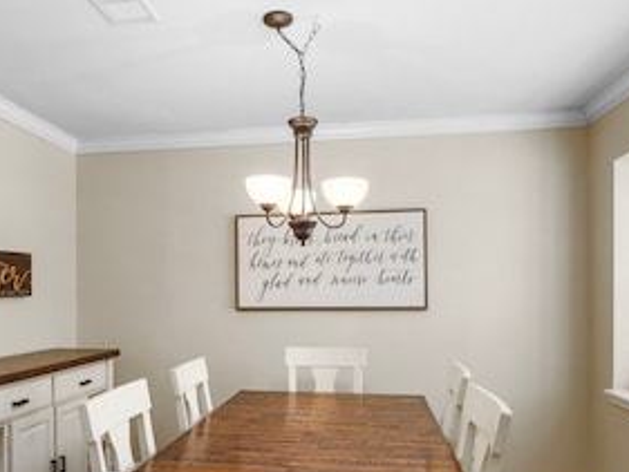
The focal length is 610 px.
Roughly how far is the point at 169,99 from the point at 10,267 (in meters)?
1.29

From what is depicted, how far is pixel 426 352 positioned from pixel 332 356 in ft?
2.37

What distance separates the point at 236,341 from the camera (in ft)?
12.8

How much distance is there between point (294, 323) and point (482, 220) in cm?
132

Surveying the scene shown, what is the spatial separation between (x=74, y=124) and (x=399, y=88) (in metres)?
2.00

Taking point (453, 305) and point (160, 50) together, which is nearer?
point (160, 50)

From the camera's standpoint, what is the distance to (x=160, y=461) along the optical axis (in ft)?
5.82

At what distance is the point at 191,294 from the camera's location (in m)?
3.98

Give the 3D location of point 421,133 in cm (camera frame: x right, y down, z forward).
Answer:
(65, -62, 390)

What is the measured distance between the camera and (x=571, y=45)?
282 centimetres

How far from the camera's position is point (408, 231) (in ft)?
12.6

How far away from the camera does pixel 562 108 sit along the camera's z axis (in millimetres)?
3724

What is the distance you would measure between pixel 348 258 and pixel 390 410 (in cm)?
137

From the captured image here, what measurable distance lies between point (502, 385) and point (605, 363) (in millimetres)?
577

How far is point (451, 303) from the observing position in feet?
12.4

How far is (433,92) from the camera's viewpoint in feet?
11.1

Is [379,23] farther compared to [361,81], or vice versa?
[361,81]

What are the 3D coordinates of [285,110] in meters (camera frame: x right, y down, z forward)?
(-0.19, -0.71, 3.60)

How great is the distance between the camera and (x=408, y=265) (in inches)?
150

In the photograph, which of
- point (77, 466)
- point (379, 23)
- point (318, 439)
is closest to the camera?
point (318, 439)

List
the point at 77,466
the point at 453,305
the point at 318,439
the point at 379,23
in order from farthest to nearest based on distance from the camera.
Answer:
the point at 453,305, the point at 77,466, the point at 379,23, the point at 318,439

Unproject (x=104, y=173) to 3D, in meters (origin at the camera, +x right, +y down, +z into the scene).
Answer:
(-1.46, -0.42, 4.13)
